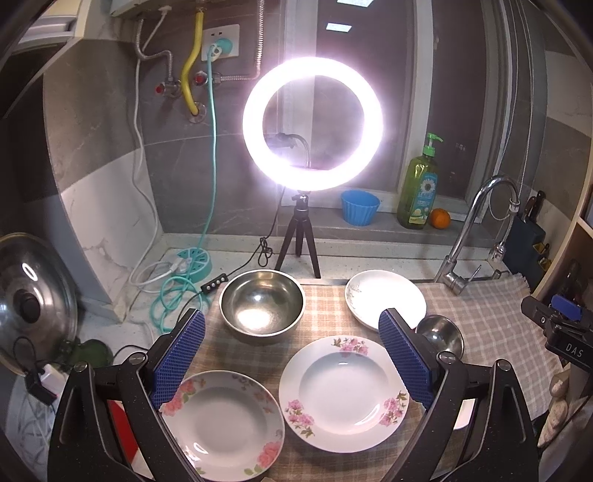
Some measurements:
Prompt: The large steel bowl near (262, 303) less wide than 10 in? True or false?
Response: true

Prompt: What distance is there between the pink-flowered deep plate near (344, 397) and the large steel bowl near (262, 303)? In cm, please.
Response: 22.3

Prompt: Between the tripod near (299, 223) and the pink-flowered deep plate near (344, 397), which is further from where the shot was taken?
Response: tripod

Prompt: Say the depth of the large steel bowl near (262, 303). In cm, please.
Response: 41.1

